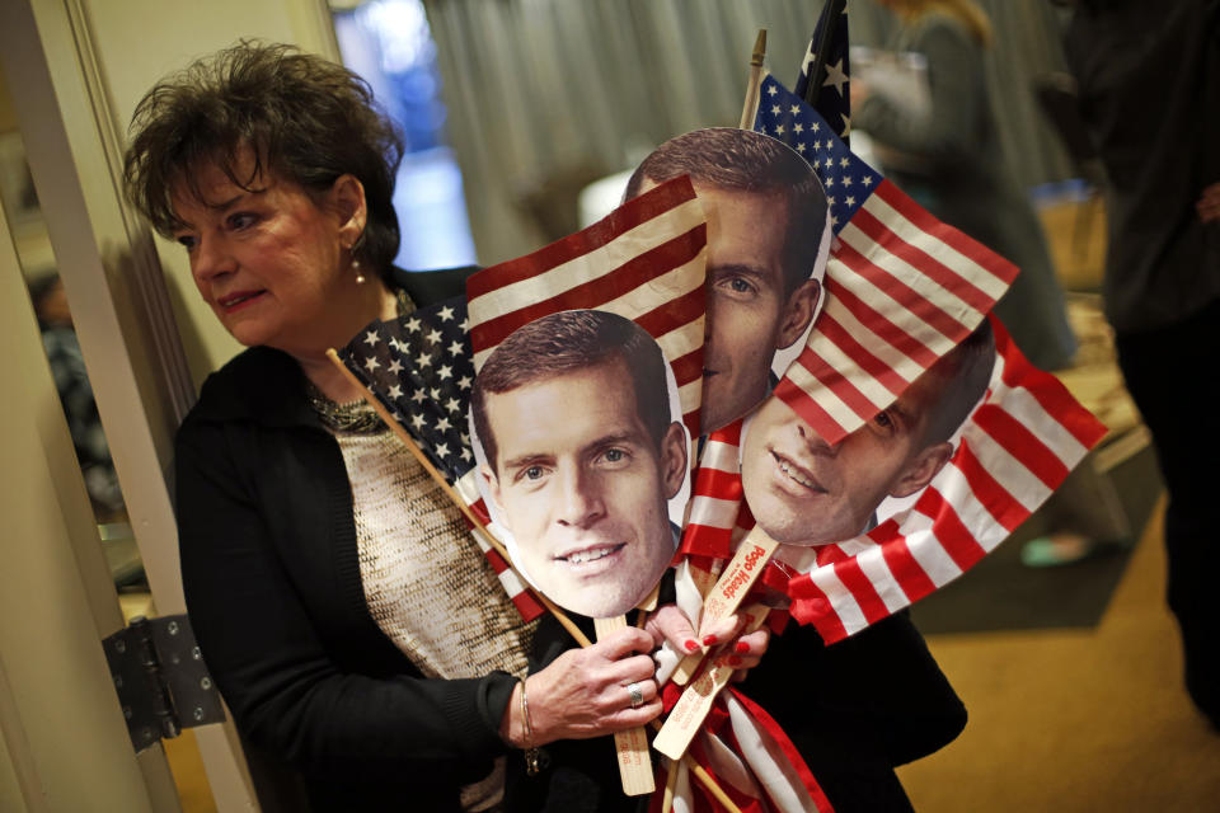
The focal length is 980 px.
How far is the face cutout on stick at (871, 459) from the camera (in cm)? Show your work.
Edges: (740, 474), (991, 378)
True size ~ 26.9 cm
Apparent size = sqrt((991 - 740)**2 + (474 - 378)**2) = 269 px
Distance = focal length * true size / apparent size = 980 * 26.9 / 269 = 98.0 cm
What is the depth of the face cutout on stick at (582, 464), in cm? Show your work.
Edges: (580, 309), (582, 616)
True size ~ 32.1 cm
Apparent size = sqrt((582 - 580)**2 + (616 - 309)**2) = 307 px
Distance = focal length * true size / apparent size = 980 * 32.1 / 307 = 102.5 cm
